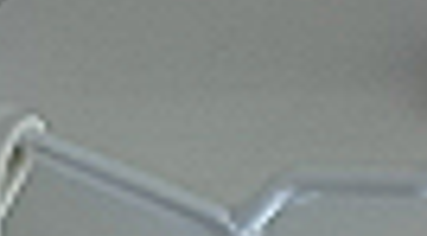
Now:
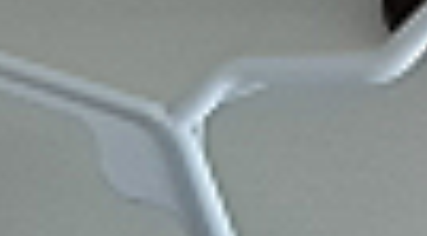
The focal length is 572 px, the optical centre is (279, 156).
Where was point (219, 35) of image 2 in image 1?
[290, 114]
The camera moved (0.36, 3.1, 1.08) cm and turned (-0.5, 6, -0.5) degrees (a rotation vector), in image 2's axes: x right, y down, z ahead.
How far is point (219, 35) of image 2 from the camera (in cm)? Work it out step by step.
Match in image 1: (290, 114)
Lens distortion: small
Without the rotation = (290, 114) rotated by (0.5, -6, 0.5) degrees = (230, 109)
Parallax in y = 109 - 35 = 74 px
Pixels from centre = 109 - 156 = -47 px
Depth = (focal length · move down - pixels from centre · move ahead) / parallax = (572 · 3.1 - (-47) · 1.08) / 74 = (1773.2 - (-50.76)) / 74 = 1823.96 / 74 = 24.6 cm
